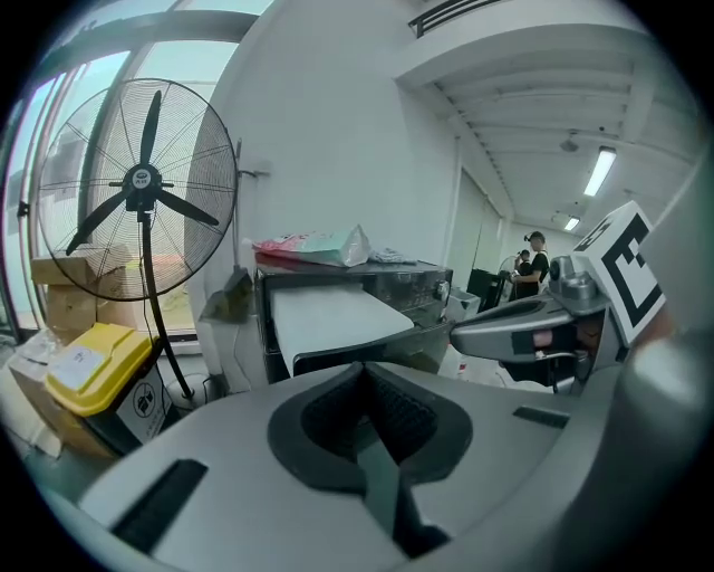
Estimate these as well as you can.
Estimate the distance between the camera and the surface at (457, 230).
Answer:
approx. 2.270 metres
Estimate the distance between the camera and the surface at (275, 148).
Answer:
approx. 0.675 metres
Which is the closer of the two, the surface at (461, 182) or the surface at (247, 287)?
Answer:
the surface at (247, 287)
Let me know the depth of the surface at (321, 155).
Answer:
approx. 0.825 metres
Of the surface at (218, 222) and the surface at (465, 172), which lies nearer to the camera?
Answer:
the surface at (218, 222)
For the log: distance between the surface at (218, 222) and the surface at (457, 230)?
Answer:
approx. 2.752 metres
